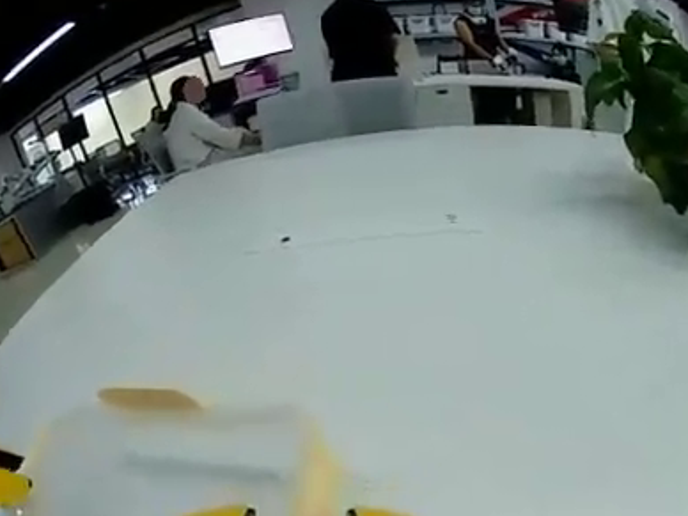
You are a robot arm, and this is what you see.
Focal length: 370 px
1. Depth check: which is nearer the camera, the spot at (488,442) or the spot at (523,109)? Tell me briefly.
Going with the spot at (488,442).
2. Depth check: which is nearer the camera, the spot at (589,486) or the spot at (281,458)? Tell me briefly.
Going with the spot at (589,486).
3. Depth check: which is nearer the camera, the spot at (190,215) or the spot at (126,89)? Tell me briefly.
Going with the spot at (190,215).
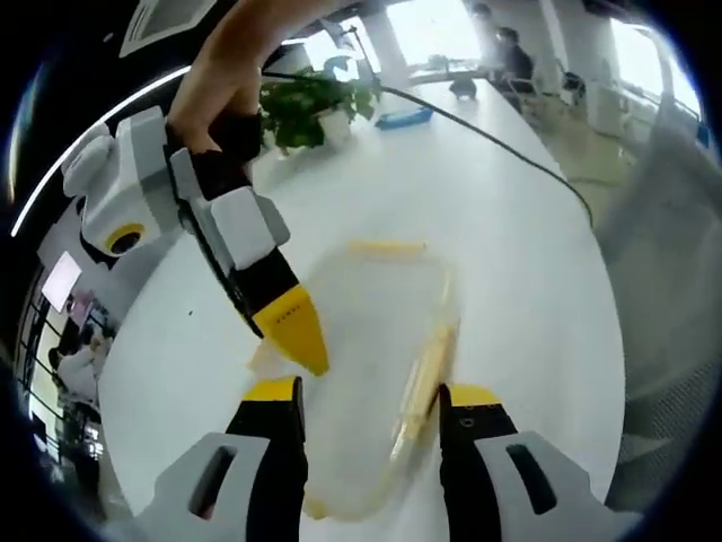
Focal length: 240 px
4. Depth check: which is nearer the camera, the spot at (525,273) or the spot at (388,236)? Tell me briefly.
Going with the spot at (525,273).
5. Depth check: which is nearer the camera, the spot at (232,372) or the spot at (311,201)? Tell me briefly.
Going with the spot at (232,372).
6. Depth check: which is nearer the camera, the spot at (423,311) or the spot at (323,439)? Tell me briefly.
Going with the spot at (323,439).
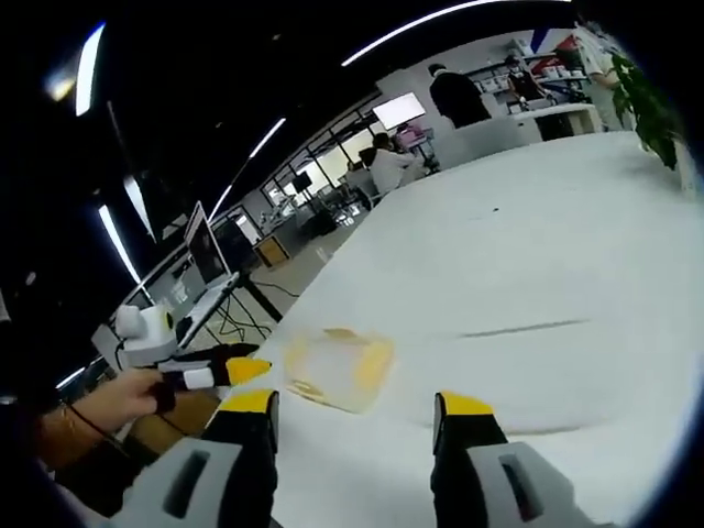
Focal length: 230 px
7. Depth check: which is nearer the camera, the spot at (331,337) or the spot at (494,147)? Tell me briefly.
Going with the spot at (331,337).
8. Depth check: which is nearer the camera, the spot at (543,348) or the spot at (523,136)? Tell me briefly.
Going with the spot at (543,348).
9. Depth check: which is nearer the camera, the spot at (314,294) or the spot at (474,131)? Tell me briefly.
Going with the spot at (314,294).
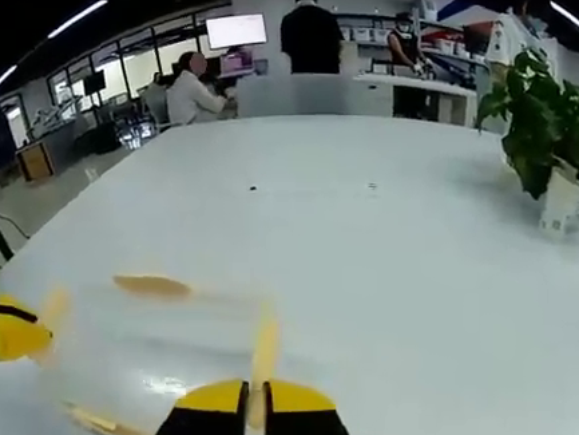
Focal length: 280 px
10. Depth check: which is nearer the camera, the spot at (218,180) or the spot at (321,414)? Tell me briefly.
Going with the spot at (321,414).
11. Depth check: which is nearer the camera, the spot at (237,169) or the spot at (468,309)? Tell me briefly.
Going with the spot at (468,309).
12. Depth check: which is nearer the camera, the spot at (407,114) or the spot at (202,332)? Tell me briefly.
Going with the spot at (202,332).
